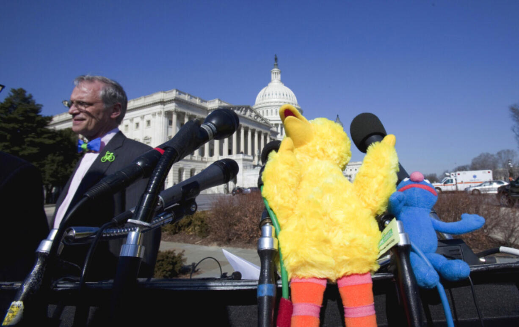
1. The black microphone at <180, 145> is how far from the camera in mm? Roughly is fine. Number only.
491
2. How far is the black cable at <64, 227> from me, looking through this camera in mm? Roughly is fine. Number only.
459
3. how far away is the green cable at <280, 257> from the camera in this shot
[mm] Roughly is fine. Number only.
536
